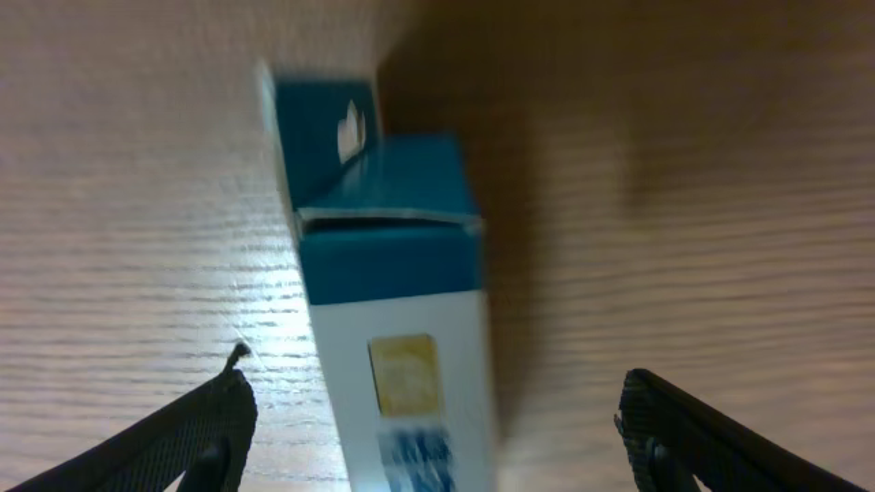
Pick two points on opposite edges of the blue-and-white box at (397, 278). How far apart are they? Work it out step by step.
Real size ≈ 1.9 cm
Opposite edges: (308, 298), (480, 260)
Apparent size = √((480 − 308)² + (298 − 260)²) = 176 px
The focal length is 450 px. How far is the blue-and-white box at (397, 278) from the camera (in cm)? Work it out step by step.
Distance from the camera = focal length × real size / apparent size = 450 × 1.9 / 176 = 4.9 cm
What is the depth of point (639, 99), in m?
0.112
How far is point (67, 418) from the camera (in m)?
0.161
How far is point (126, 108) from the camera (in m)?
0.120
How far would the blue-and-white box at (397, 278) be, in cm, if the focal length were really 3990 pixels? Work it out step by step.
Distance from the camera = focal length × real size / apparent size = 3990 × 1.9 / 176 = 43.1 cm
